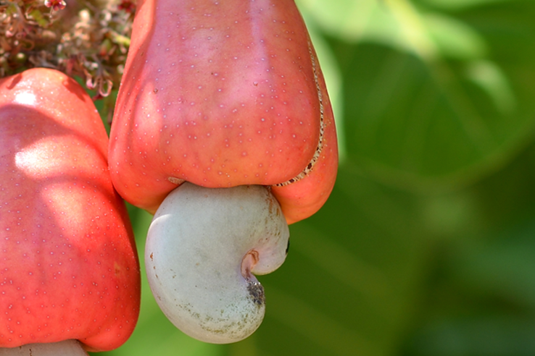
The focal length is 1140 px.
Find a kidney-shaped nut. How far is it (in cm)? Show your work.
Pixel: (214, 257)
Edge pixels: (196, 338), (230, 189)
Size in pixels = √((230 - 196)² + (338 - 189)²) = 153 px
Physical size ≈ 3.1 cm
Depth = focal length × physical size / size in pixels = 1140 × 3.1 / 153 = 23.1 cm
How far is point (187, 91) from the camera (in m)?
0.227
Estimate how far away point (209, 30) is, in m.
0.232
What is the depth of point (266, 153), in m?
0.224
